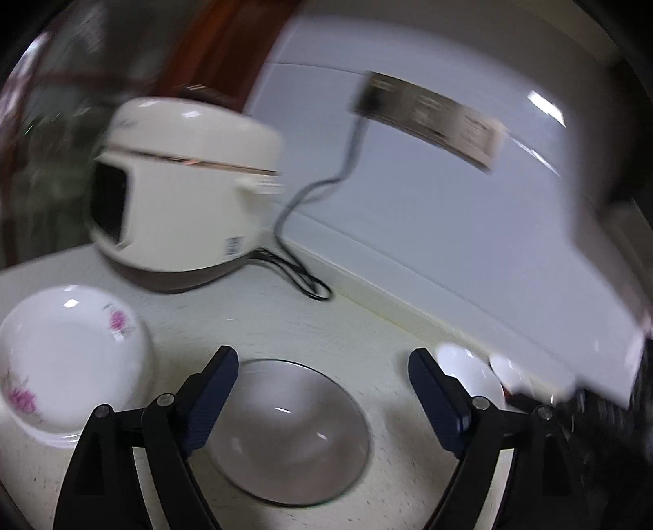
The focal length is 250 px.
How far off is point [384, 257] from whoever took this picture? Maybe 16.1 inches.
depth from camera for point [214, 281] 12.8 inches or so.
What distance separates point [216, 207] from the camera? Somewhere near 9.5 inches.
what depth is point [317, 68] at About 13.7 inches.
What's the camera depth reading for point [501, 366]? Roughly 12.2 inches from the viewpoint.
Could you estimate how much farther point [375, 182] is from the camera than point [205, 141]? By about 7.5 inches.
